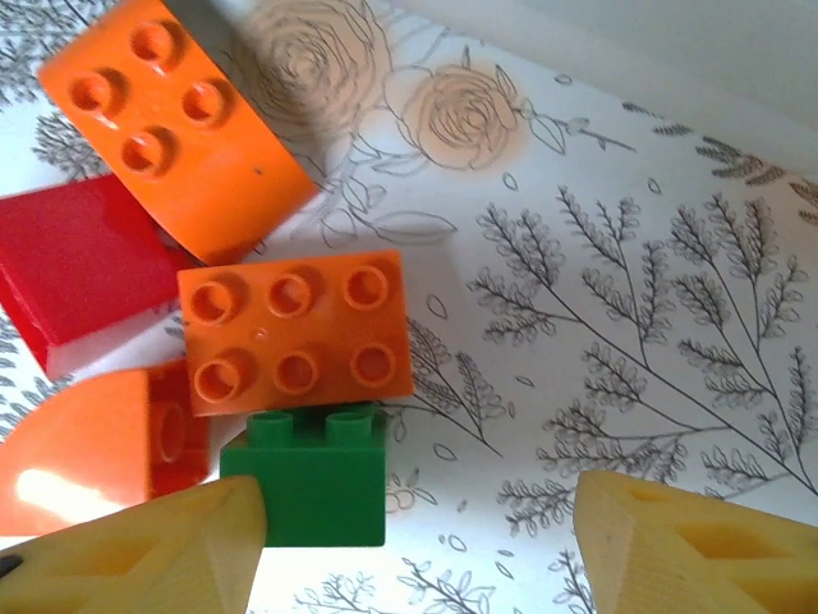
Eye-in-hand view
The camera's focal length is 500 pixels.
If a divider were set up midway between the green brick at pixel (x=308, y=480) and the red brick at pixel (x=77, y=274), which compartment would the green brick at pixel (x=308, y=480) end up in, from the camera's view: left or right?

right

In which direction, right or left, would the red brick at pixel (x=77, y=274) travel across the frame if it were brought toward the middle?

right

